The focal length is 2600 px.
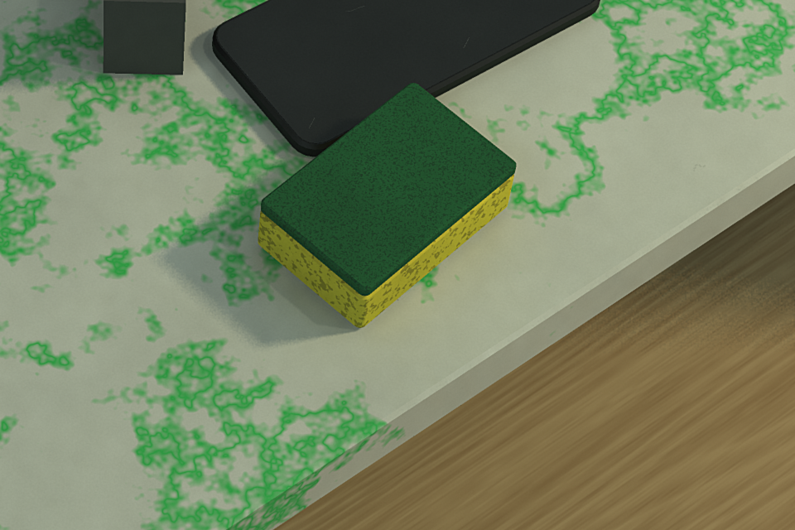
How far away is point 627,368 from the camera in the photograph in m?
1.81

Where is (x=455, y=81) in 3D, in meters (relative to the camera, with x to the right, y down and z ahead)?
(0.024, -0.077, 1.085)

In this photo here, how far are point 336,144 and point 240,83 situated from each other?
0.07 metres

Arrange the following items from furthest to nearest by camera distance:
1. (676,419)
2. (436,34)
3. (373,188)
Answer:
(676,419)
(436,34)
(373,188)

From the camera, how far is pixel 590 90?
3.596ft

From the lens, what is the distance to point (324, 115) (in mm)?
1065

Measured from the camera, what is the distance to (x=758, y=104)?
1.10 m

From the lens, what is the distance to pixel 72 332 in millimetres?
1004

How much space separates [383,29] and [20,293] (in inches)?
7.75

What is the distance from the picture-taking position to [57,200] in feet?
3.41

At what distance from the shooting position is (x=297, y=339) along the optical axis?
1.01 metres

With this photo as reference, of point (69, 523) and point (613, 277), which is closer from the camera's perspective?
point (69, 523)

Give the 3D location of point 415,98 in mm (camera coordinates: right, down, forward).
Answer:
(7, -67, 1047)

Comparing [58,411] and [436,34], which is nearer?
[58,411]

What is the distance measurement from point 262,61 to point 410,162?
0.09 meters

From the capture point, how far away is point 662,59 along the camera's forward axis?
1109 millimetres

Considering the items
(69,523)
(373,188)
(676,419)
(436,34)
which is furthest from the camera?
(676,419)

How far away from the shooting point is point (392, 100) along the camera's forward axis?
104.5cm

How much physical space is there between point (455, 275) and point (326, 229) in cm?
6.1

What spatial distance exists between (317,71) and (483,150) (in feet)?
0.28

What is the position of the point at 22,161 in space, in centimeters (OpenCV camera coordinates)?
(-15.1, -4.2, 104.8)

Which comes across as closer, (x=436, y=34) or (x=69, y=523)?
(x=69, y=523)

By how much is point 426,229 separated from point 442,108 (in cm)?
6.1
